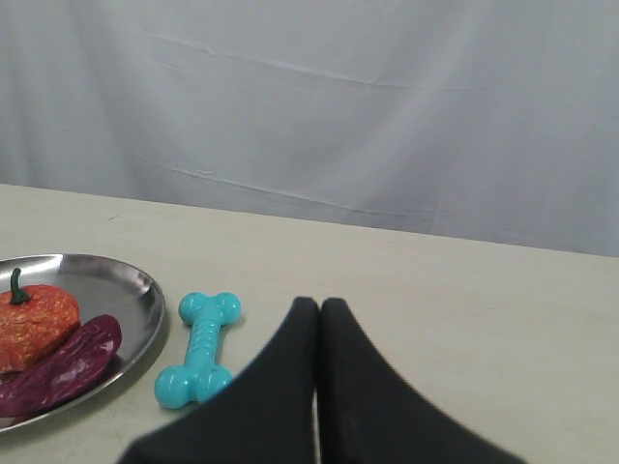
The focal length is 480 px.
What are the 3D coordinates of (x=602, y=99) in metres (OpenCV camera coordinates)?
(0.547, -0.213, 0.898)

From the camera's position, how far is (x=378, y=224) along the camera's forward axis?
110.2 cm

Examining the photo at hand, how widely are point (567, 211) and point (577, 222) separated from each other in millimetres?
34

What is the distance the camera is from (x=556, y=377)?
1.415ft

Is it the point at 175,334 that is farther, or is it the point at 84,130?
the point at 84,130

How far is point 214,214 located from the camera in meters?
0.71

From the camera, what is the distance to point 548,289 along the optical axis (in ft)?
1.88

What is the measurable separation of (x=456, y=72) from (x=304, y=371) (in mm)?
950

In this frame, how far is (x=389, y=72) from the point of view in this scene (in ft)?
3.15

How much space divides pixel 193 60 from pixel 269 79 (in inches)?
6.42

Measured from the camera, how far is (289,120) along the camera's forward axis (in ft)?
3.39

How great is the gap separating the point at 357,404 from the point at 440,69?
955 millimetres

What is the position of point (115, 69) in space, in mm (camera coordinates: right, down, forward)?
(-414, -309, 1031)

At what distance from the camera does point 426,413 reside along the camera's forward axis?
0.227ft

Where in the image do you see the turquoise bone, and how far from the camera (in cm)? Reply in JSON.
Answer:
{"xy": [200, 349], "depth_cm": 40.0}

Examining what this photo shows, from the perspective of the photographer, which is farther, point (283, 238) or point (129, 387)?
point (283, 238)

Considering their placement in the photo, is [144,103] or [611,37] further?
[144,103]

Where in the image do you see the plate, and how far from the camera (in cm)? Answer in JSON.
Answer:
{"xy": [140, 291], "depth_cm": 49.0}

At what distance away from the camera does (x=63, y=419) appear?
353 millimetres
